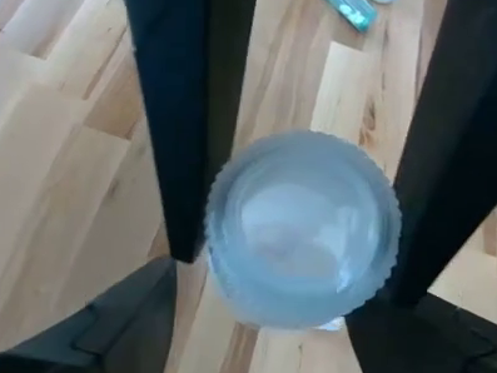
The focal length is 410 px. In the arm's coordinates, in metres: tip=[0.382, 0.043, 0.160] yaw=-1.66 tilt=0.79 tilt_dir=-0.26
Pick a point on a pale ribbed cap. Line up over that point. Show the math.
Pale ribbed cap: at (302, 227)
Where the gripper would land: (266, 275)
Gap right in the image ≈ -0.003 m
Gap up in the image ≈ -0.001 m
Image right, in the arm's axes = (cos(yaw), sin(yaw)) = (cos(-1.66), sin(-1.66)) = (-0.089, -0.996)
Image up, in the arm's axes = (-sin(yaw), cos(yaw)) = (0.996, -0.089)
Move = gap right · image right + gap up · image up = -0.003 · (-0.089, -0.996) + (-0.001) · (0.996, -0.089) = (-0.001, 0.003) m
Target = tip + move = (0.382, 0.043) + (-0.001, 0.003) = (0.381, 0.046) m
Length of the move = √((-0.001)² + 0.003²) = 0.003 m
Lined up already (within 0.02 m)? 0.003 < 0.02, so yes
